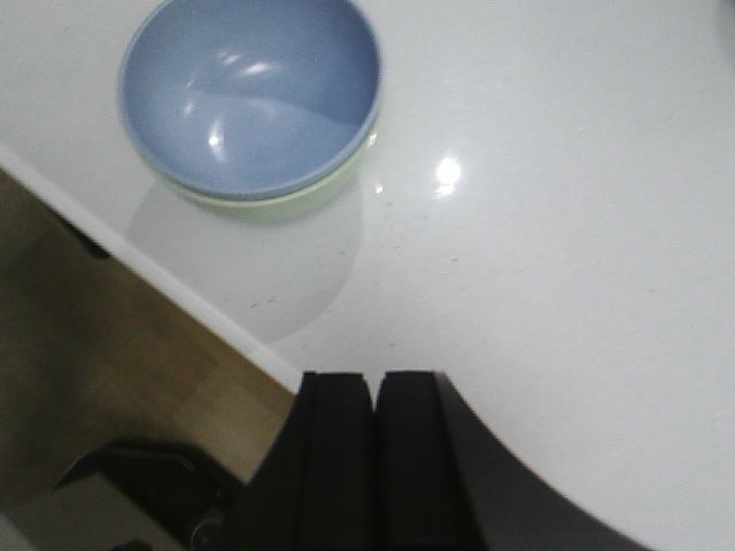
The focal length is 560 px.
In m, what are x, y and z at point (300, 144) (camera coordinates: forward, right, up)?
(0.341, -0.038, 0.071)

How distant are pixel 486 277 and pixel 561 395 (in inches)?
2.89

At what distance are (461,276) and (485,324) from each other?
3.1 cm

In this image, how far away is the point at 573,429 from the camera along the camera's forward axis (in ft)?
0.939

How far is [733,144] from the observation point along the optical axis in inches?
13.93

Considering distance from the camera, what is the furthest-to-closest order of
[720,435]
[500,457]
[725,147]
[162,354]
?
[162,354]
[725,147]
[720,435]
[500,457]

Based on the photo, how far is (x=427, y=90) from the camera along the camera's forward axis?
1.231 feet

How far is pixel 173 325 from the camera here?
3.865 feet

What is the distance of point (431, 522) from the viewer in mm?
75

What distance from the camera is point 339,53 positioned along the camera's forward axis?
32.7cm

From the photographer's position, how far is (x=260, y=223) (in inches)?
13.24

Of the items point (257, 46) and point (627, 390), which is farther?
point (257, 46)

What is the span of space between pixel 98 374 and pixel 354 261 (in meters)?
1.001

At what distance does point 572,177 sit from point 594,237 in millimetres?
41

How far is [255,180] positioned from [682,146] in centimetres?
26.3

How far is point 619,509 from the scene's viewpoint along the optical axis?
27.1 cm

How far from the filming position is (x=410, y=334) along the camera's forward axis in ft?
1.009

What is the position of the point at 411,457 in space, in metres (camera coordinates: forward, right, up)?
(0.087, 0.007, -0.030)

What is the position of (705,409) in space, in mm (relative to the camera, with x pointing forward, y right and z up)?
(289, 173, -74)

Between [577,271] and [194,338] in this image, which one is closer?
[577,271]

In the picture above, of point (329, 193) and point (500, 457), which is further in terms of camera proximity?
point (329, 193)

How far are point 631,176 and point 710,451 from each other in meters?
0.160

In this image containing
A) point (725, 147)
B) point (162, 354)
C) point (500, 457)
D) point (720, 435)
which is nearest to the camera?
point (500, 457)
